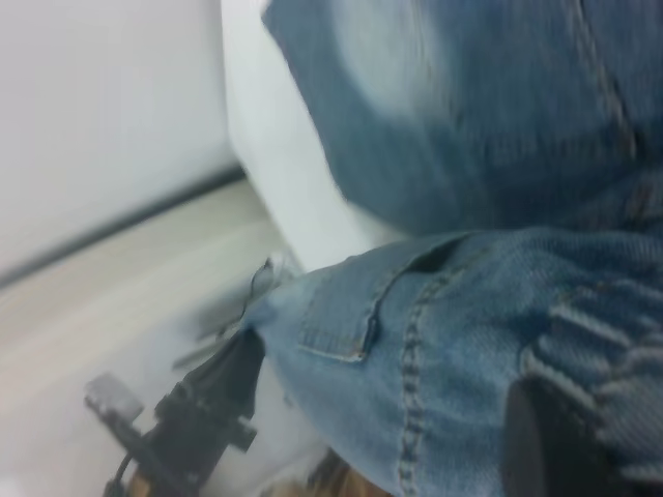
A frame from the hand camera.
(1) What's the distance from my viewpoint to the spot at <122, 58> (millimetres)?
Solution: That's 701 millimetres.
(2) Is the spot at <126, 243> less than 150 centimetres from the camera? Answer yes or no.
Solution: Yes
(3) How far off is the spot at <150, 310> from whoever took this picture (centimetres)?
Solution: That's 98 centimetres.
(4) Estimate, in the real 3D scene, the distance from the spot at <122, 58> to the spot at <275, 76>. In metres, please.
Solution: That's roughly 0.19 metres.
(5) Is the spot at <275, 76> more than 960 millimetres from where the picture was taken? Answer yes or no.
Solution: No
